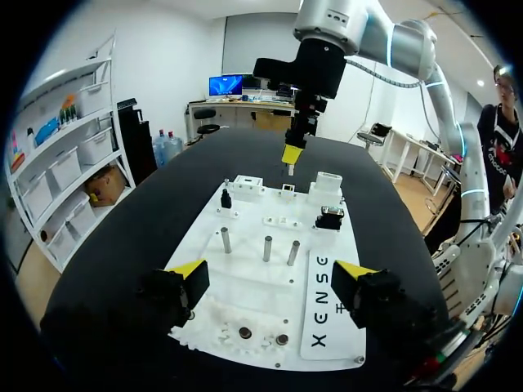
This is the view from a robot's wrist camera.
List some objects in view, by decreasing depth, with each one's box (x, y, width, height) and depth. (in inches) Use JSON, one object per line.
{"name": "computer monitor", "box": [209, 75, 34, 21], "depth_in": 95.4}
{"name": "black chair", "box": [187, 109, 34, 36], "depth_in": 77.6}
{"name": "brown cardboard box", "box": [255, 112, 37, 20], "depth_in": 63.2}
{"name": "black plastic part", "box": [221, 189, 11, 20], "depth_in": 10.1}
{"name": "black plastic part", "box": [315, 207, 29, 23], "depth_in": 9.5}
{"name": "metal peg", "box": [221, 227, 11, 27], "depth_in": 7.4}
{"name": "metal peg", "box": [263, 236, 9, 26], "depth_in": 7.1}
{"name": "metal peg", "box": [287, 240, 13, 26], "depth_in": 7.0}
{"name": "white assembly board", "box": [165, 173, 201, 199], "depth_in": 6.4}

